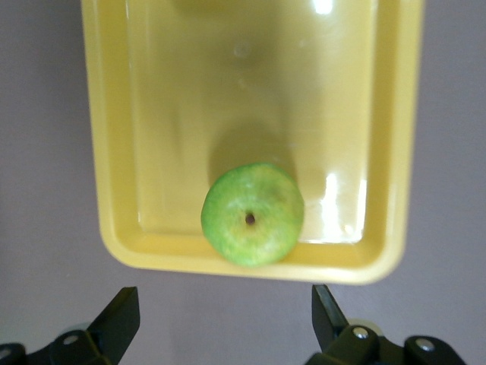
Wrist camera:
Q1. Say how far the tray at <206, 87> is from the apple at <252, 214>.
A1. 129 millimeters

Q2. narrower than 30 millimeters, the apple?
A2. No

